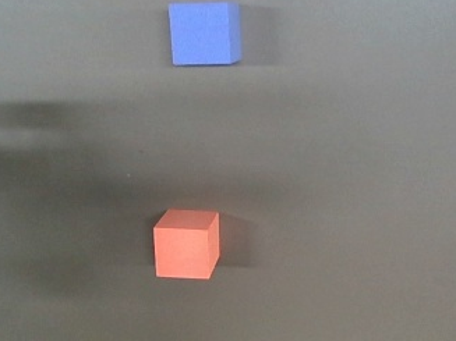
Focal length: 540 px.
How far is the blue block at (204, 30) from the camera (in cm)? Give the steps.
Physical span: about 5.9 cm
Edges: (204, 3), (204, 64)
Span in pixels = 64 - 3 = 61 px
Depth = focal length * physical span / span in pixels = 540 * 5.9 / 61 = 52.2 cm
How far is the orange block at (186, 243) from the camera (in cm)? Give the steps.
Physical span: about 7.9 cm
Edges: (186, 210), (186, 277)
Span in pixels = 277 - 210 = 67 px
Depth = focal length * physical span / span in pixels = 540 * 7.9 / 67 = 63.7 cm
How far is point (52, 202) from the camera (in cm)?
66.3
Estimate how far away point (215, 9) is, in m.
0.527
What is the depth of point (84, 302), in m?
0.700
